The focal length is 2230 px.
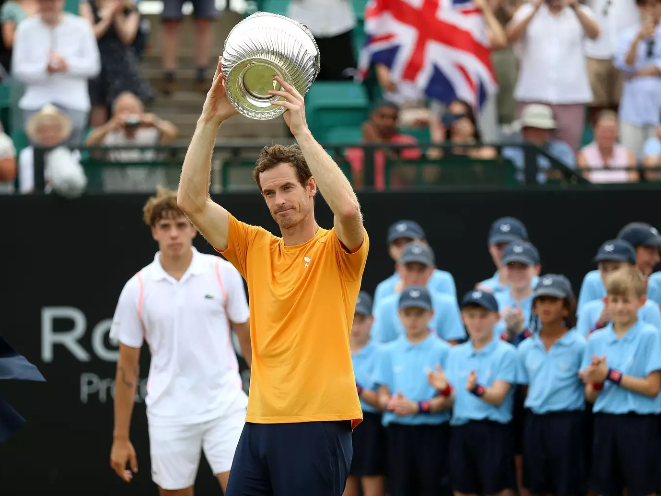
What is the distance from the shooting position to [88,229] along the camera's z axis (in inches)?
724

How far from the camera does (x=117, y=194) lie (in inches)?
723

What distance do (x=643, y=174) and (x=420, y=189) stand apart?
7.14 ft

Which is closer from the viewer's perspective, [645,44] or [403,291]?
[403,291]

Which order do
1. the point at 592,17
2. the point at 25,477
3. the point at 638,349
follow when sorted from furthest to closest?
the point at 592,17
the point at 25,477
the point at 638,349

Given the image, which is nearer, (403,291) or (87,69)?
(403,291)

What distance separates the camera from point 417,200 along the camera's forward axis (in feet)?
62.1

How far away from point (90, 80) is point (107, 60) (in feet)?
0.88

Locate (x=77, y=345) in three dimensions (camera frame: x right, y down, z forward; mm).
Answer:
(-2043, 789, 18016)

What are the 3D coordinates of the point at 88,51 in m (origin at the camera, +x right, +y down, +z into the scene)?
(-2.26, -1.83, 20.77)

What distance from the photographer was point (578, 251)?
1925 cm

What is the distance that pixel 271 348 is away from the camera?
896cm

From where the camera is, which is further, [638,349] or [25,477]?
[25,477]

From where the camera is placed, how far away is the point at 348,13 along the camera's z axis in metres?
24.2

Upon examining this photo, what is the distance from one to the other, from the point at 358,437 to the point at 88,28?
6278 millimetres

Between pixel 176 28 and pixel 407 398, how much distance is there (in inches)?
371

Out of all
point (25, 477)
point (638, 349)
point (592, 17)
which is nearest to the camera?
point (638, 349)

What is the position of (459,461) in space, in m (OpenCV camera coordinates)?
(0.87, 1.43, 14.98)

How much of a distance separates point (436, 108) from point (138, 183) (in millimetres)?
5042

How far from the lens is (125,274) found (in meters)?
18.3

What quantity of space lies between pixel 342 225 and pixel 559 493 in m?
6.37

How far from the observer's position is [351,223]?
8609 millimetres

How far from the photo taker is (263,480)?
8.84 m
